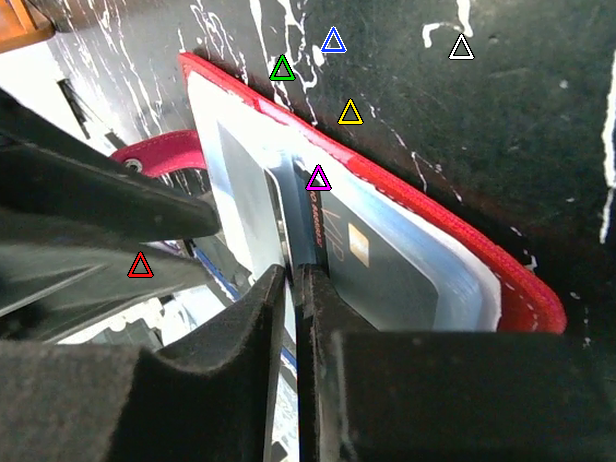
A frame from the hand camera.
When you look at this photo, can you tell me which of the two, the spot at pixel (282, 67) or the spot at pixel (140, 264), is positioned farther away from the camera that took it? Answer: the spot at pixel (140, 264)
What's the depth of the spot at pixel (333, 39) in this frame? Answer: 94 mm
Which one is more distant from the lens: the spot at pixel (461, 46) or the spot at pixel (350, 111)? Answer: the spot at pixel (350, 111)
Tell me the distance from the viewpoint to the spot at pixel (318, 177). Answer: 117 mm
